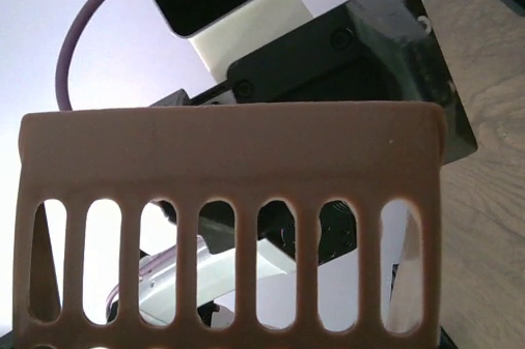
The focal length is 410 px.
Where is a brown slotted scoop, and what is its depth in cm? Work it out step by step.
Location: (366, 154)
Opposite edges: (14, 277), (439, 277)
Size in the image = 439 - 14 = 425 px
True size ≈ 8.1 cm
Depth = focal length * true size / size in the image = 410 * 8.1 / 425 = 7.8 cm
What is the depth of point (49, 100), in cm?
83.6
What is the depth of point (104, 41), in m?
0.79
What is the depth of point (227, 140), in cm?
7.8
